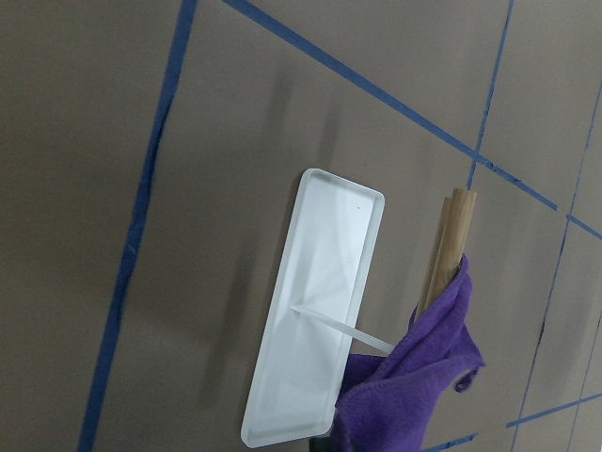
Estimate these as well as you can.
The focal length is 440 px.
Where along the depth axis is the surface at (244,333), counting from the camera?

14.0 in

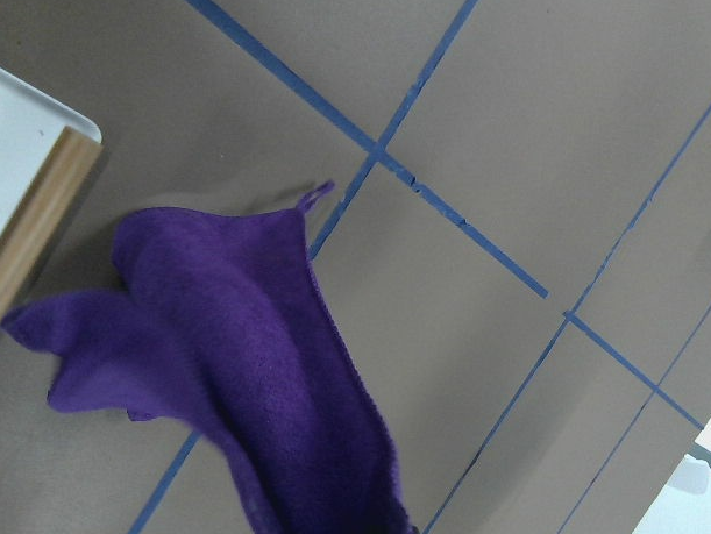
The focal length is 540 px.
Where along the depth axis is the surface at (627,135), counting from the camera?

23.8 in

